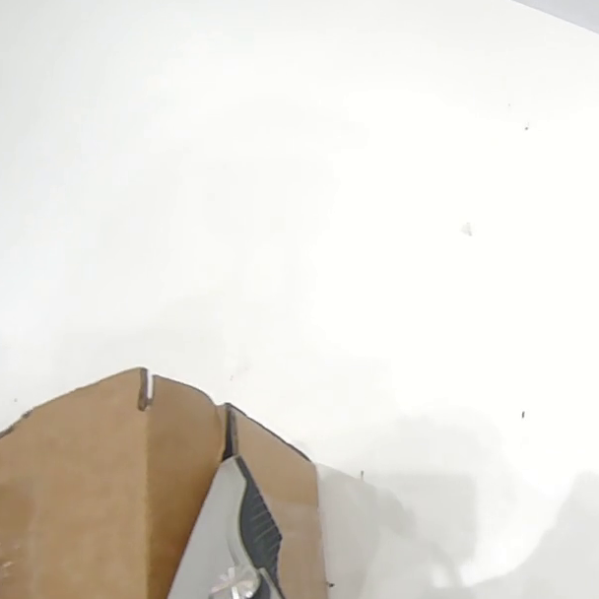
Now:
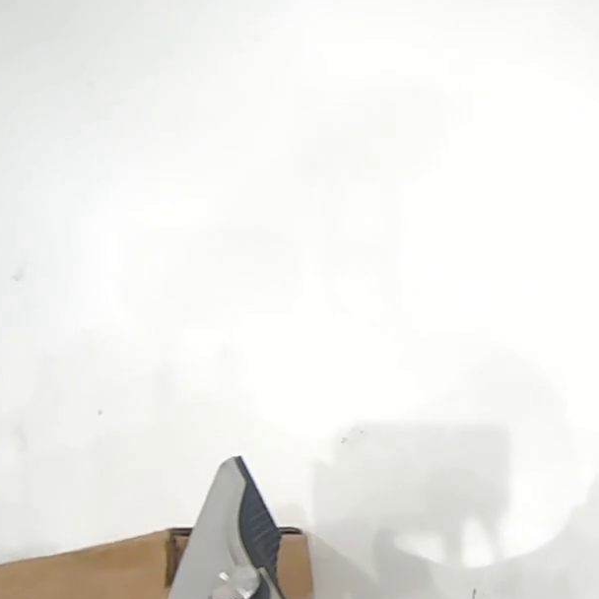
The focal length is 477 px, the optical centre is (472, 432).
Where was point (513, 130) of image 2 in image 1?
[337, 120]
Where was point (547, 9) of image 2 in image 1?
[351, 26]
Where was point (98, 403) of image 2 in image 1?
[13, 394]
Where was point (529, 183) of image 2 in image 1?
[356, 157]
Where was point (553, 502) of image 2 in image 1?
[415, 392]
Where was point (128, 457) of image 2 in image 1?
hidden
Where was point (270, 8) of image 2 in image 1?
[121, 62]
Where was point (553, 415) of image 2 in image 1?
[404, 325]
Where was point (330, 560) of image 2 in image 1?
hidden
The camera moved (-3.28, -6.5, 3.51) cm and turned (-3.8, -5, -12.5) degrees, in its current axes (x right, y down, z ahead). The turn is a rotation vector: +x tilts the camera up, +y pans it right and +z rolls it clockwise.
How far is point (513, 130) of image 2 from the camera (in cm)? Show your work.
Same point in image 1: (337, 120)
Lens distortion: too large to triangulate
Estimated depth ~ 22.5 cm
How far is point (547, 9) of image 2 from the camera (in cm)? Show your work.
Same point in image 1: (351, 26)
Lens distortion: too large to triangulate
Estimated depth ~ 24.4 cm
